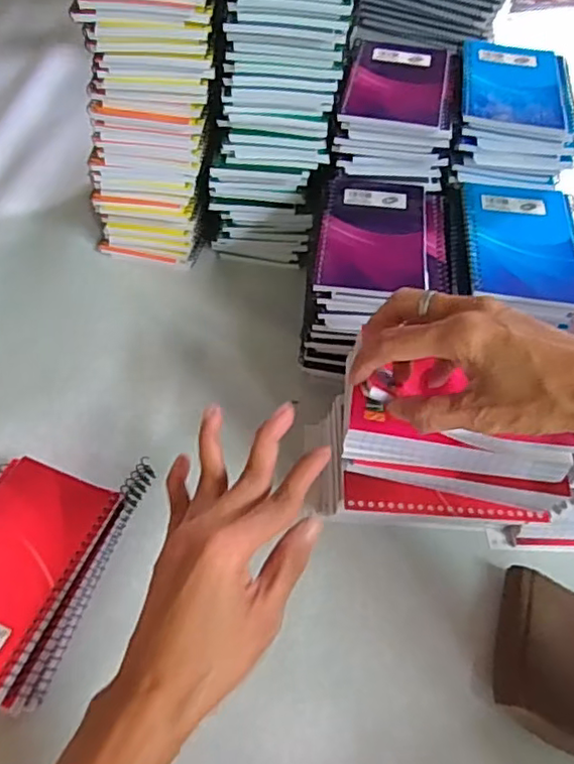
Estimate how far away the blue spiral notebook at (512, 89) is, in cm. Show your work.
Edges: (461, 89), (568, 89)
True span ≈ 9.0 cm
Span in pixels = 568 - 461 = 107 px
Focal length ≈ 610 px
Depth = focal length × true span / span in pixels = 610 × 9.0 / 107 = 51.3 cm
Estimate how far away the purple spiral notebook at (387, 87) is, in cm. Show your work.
Edges: (344, 87), (449, 87)
True span ≈ 8.9 cm
Span in pixels = 449 - 344 = 105 px
Depth = focal length × true span / span in pixels = 610 × 8.9 / 105 = 51.7 cm
